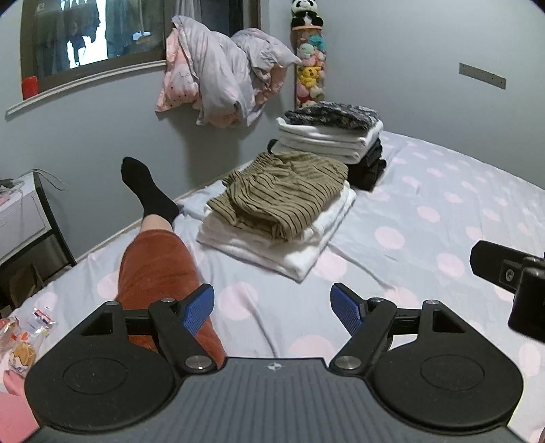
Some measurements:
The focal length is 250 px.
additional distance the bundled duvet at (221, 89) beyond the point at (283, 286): 69.2 cm
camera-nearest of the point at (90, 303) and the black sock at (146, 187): The point at (90, 303)
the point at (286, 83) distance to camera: 198.4 cm
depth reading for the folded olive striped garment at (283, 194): 46.0 cm
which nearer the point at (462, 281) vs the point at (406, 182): The point at (462, 281)
